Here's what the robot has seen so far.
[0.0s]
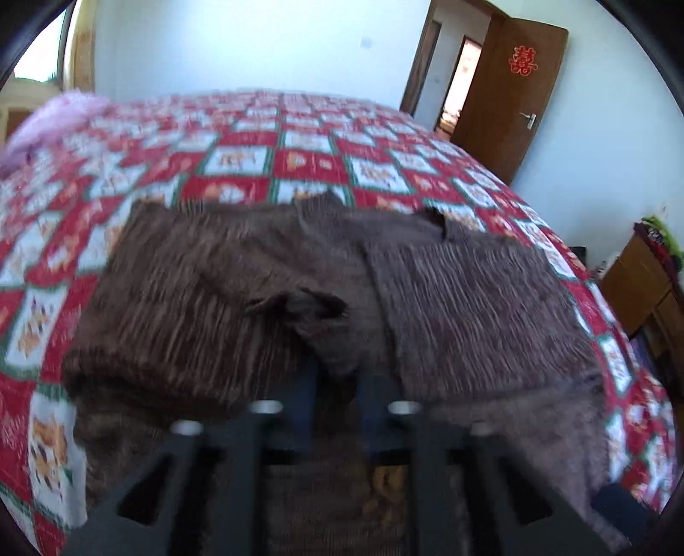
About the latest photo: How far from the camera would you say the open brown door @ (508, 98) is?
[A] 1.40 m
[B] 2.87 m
[A]
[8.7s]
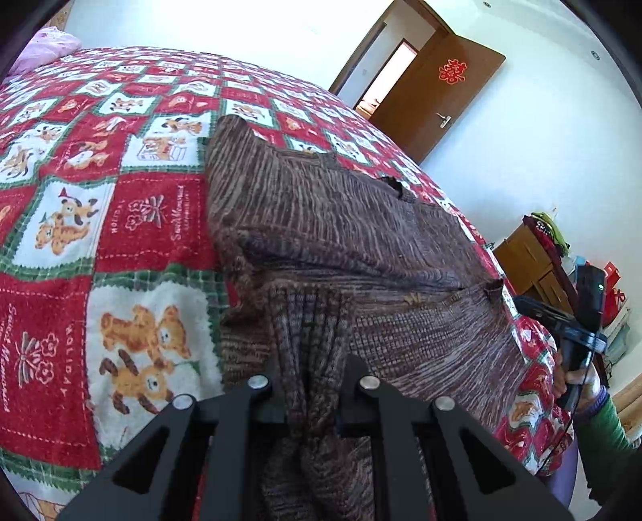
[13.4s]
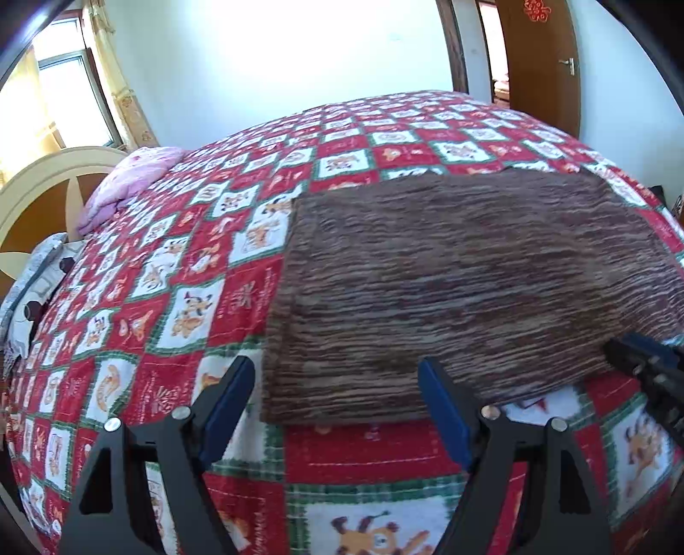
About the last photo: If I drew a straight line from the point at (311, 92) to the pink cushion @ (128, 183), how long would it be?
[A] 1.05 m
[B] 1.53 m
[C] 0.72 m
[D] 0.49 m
[B]
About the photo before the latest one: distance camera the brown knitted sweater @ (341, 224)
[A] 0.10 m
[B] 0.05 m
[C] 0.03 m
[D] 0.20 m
[D]
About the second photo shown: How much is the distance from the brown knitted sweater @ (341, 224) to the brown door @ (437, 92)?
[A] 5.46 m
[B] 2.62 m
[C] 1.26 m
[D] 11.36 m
[B]
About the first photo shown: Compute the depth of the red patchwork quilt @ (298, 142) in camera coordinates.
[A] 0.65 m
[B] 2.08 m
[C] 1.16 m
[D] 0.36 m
[D]
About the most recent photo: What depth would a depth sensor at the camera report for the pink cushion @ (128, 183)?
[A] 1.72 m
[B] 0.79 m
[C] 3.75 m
[B]
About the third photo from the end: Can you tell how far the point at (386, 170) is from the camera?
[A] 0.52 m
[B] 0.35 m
[B]
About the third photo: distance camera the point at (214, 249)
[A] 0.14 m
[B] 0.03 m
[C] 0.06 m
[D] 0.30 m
[D]
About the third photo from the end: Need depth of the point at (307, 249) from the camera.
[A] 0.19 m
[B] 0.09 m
[A]
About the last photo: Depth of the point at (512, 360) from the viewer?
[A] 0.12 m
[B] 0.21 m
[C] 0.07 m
[A]
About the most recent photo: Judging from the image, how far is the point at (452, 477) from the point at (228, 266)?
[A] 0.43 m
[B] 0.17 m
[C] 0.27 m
[C]
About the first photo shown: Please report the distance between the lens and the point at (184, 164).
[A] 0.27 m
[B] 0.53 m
[A]
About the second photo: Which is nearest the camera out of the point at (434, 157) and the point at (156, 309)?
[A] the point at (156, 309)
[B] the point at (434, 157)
[A]
